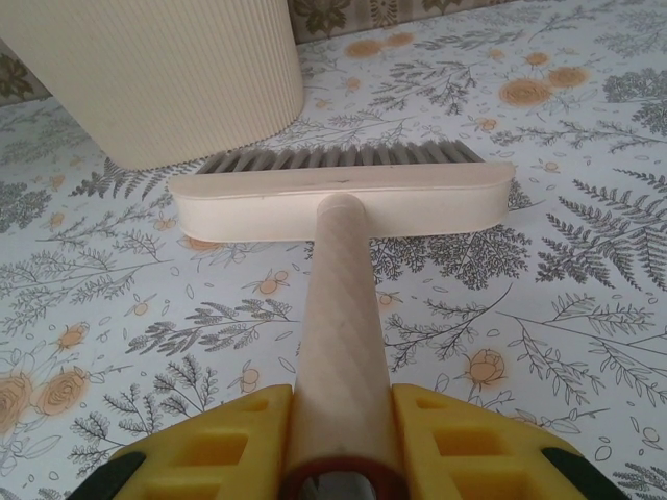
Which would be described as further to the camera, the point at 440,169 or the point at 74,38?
the point at 74,38

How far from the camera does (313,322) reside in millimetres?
104

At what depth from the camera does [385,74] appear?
0.399 meters

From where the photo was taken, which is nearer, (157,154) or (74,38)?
(74,38)

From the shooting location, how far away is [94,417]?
0.763 ft

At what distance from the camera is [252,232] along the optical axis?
177mm

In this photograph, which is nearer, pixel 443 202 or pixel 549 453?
pixel 549 453

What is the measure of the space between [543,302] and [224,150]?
281mm

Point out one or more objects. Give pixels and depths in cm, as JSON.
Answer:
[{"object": "brush", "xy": [343, 197], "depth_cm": 16.4}]

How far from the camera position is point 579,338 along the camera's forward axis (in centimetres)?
21.2

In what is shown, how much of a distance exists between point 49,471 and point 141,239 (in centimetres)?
16.2

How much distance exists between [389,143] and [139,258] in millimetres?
216

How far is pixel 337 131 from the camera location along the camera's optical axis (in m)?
0.357

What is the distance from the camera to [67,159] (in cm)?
40.6

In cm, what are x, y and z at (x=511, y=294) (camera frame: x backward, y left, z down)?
(-23.5, -10.1, 2.6)

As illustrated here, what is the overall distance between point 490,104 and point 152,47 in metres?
0.266

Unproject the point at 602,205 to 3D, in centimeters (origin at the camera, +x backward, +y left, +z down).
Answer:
(-26.1, -17.2, -2.8)

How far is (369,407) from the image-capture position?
0.260 feet
